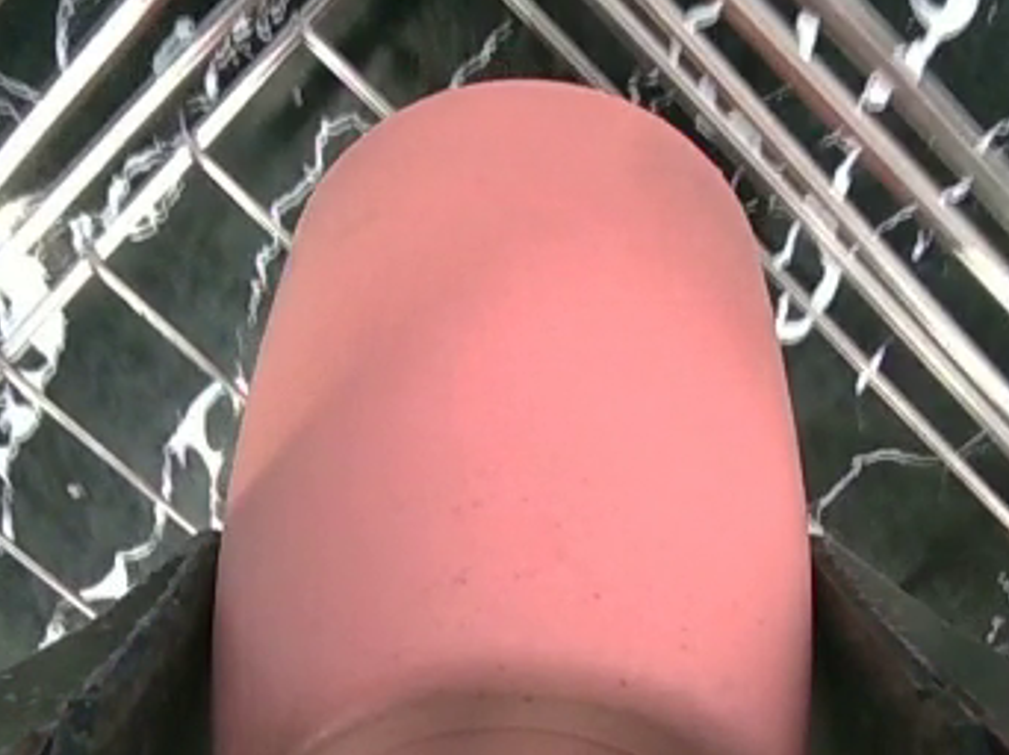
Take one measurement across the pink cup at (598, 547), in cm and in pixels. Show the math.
True span ≈ 6.1 cm
Edges: (222, 547), (809, 547)
Span in pixels = 809 − 222 = 587 px
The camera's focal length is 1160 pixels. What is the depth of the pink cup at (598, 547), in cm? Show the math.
Depth = focal length × true span / span in pixels = 1160 × 6.1 / 587 = 12.1 cm
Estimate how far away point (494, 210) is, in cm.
12.1
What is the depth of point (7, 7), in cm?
22.7
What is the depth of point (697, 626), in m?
0.104
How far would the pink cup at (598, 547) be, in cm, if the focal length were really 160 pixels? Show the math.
Depth = focal length × true span / span in pixels = 160 × 6.1 / 587 = 1.7 cm
